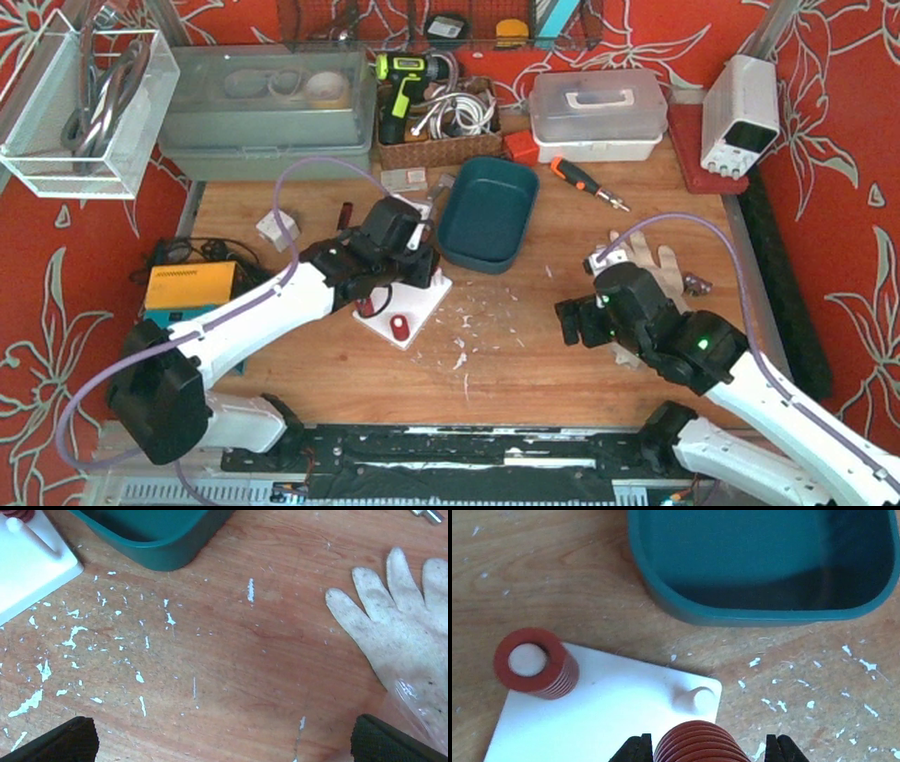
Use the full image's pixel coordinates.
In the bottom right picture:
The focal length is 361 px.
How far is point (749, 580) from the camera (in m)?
0.261
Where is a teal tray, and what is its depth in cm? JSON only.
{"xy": [757, 600], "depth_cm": 25.9}
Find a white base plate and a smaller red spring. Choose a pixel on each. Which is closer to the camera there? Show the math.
White base plate: at (581, 761), depth ≈ 20.0 cm
Smaller red spring: at (536, 663), depth ≈ 15.5 cm
Depths: 15.5 < 20.0
Closer to the camera: smaller red spring
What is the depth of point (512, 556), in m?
0.234
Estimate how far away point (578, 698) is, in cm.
20.8
